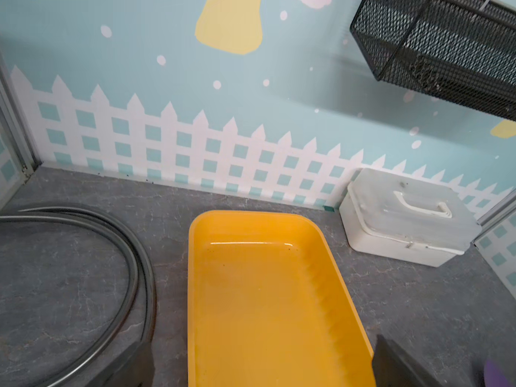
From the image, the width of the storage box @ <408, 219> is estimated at 17.9 cm.
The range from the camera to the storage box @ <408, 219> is 50.7 cm.
